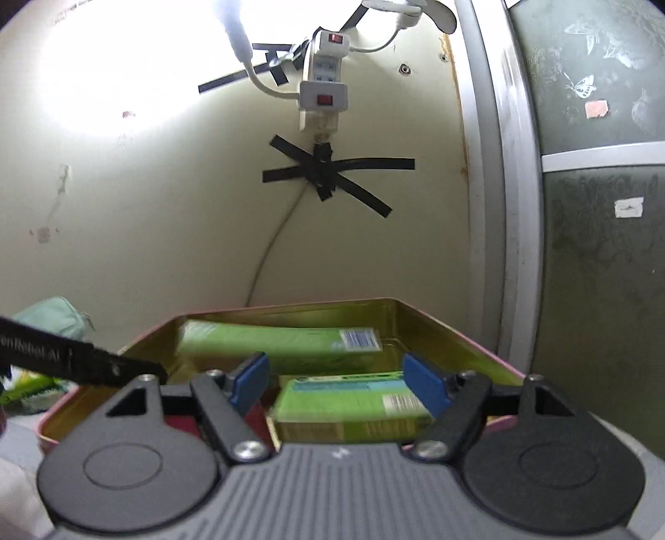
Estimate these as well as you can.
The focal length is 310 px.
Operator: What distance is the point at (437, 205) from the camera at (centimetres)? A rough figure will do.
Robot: 50
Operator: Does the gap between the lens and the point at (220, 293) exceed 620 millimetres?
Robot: No
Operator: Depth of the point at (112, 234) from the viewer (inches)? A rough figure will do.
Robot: 14
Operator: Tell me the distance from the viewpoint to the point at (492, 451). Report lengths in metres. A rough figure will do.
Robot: 0.05
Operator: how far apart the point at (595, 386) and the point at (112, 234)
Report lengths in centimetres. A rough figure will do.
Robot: 74
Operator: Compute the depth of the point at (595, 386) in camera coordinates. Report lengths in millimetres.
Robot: 309
